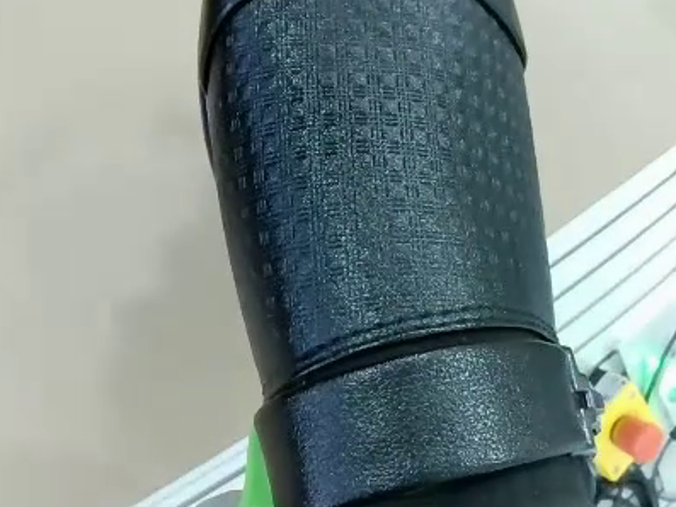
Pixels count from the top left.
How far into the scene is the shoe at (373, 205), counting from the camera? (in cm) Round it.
10 centimeters.
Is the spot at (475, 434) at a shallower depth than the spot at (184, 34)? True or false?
True.
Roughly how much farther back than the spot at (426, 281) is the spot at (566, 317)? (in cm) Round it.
47 centimeters.
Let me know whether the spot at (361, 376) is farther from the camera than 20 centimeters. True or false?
False.
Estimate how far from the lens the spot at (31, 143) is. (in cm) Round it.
31 centimeters.
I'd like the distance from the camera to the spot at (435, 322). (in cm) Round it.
10 centimeters.
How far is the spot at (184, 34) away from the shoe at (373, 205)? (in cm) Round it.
27 centimeters.
